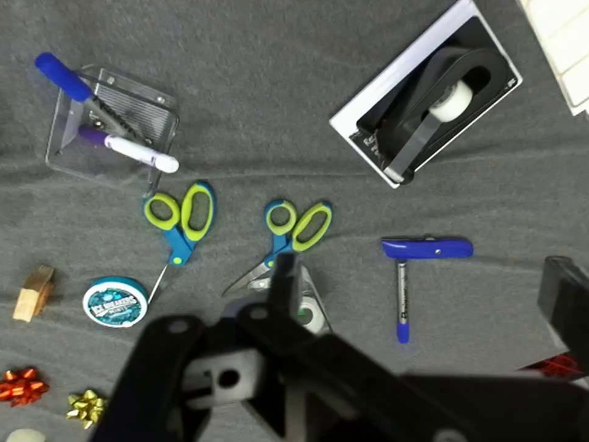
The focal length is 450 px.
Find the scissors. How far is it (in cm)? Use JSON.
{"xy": [285, 231], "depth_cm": 58.3}
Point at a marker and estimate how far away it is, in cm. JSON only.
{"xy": [62, 75], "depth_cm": 36.8}
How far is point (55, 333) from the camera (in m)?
0.623
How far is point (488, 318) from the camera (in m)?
0.753
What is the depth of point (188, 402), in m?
0.105
